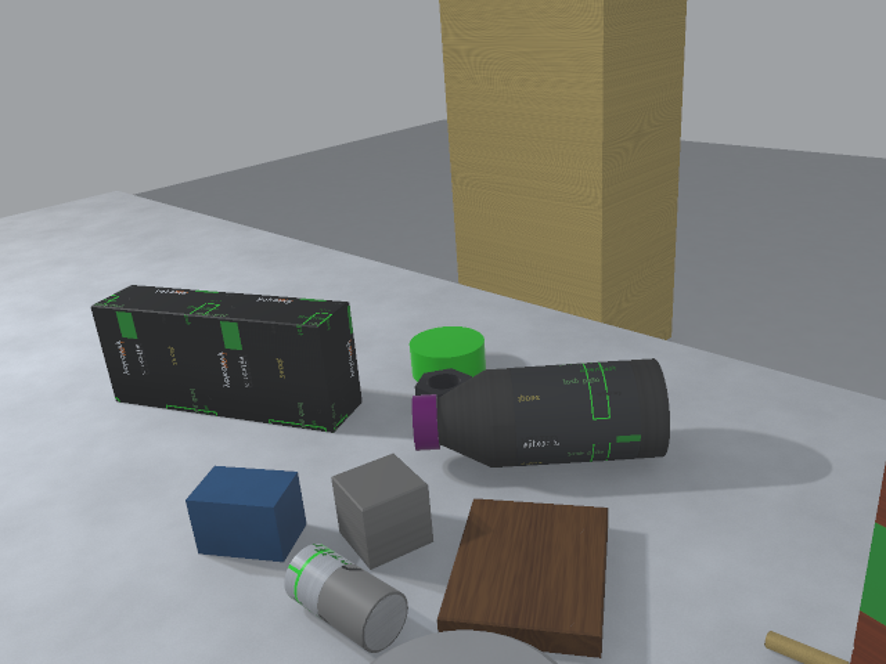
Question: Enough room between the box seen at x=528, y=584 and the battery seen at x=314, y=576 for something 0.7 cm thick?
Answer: yes

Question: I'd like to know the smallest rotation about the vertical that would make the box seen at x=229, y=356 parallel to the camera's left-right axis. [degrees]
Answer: 21°

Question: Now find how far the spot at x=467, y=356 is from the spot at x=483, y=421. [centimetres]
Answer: 11.7 cm

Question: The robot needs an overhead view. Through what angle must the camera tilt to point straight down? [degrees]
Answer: 66°

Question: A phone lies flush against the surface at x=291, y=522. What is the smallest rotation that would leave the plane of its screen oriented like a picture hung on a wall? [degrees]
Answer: 0°

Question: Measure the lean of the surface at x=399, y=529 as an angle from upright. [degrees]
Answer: 0°

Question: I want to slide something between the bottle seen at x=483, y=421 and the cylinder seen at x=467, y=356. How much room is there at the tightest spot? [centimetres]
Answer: 6.5 cm

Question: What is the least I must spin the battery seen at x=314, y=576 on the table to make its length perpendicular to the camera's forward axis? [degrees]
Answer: 42°

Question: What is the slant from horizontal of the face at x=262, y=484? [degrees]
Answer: 0°

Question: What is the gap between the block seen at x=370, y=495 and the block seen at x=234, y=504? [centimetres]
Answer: 1.9 cm

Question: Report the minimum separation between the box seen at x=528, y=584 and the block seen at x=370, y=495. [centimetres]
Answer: 1.6 cm

